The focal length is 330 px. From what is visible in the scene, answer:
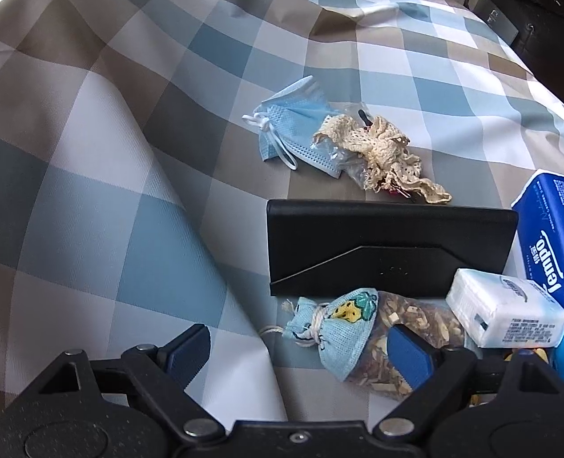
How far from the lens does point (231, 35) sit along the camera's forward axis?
12.39 inches

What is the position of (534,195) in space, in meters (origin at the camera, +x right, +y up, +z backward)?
(0.191, 0.029, -0.200)

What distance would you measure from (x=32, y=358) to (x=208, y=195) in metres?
0.15

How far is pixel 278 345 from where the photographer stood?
0.664ft

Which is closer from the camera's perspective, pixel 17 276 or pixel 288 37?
pixel 17 276

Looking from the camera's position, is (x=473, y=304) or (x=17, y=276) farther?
(x=473, y=304)

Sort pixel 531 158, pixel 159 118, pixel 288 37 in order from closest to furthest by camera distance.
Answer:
pixel 159 118 < pixel 531 158 < pixel 288 37

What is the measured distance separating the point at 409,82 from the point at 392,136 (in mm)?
141

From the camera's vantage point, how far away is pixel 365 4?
1.365 feet

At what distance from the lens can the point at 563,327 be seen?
0.14m

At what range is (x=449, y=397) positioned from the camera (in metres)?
0.07

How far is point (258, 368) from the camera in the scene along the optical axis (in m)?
0.18

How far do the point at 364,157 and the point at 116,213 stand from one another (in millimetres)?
166

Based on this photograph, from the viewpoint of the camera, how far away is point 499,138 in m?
0.28

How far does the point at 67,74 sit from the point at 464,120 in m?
0.34

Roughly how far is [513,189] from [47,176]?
353mm

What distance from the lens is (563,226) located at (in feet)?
0.55

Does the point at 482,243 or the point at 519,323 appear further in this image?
the point at 482,243

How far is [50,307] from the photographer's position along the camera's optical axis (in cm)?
13.8

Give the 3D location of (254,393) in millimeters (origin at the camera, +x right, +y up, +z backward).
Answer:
(-17, -95, -176)

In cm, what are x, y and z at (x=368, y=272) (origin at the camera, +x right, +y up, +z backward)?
(5.3, -2.6, -19.7)

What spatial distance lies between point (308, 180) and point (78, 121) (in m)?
0.17

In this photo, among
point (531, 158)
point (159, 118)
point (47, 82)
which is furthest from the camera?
point (531, 158)
